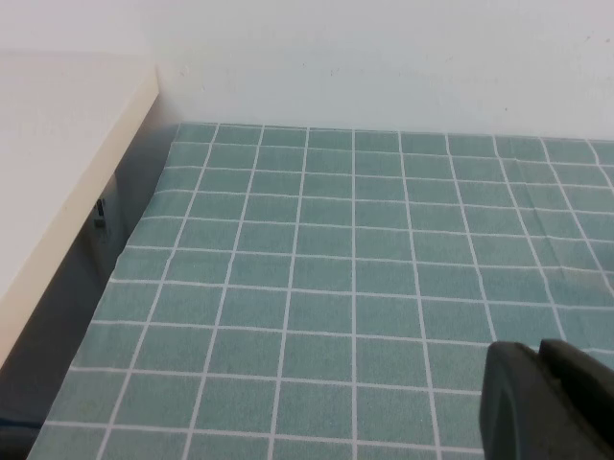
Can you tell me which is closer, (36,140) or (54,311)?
(36,140)

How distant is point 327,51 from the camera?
0.566 metres

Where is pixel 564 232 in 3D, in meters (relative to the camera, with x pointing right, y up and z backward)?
(0.212, 0.004, -0.487)

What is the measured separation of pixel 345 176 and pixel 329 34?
0.449ft

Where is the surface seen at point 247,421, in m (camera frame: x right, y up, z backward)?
(-0.036, -0.108, -0.342)

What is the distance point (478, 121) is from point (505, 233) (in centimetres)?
16.8

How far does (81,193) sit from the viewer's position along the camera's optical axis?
1.420 feet

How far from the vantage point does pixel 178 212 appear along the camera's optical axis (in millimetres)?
494

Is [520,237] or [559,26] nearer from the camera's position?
[520,237]

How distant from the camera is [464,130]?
61.2 cm

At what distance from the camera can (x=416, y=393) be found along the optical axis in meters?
0.360

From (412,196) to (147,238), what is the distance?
23.1cm

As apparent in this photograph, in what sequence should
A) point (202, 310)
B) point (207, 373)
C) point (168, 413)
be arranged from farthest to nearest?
point (202, 310) > point (207, 373) > point (168, 413)

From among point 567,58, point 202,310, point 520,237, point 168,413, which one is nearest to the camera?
point 168,413

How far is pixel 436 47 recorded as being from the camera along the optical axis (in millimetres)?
558

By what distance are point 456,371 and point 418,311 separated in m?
0.054

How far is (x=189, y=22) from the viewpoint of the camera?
55.6 centimetres

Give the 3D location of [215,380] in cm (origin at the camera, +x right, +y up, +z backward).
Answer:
(-5.8, -9.0, -36.3)

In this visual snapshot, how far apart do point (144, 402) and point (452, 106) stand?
0.417 meters

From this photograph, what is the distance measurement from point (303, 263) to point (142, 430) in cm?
17.2

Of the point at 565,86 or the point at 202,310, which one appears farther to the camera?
the point at 565,86

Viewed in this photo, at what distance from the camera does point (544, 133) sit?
0.610 m

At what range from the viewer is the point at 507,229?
1.600 ft
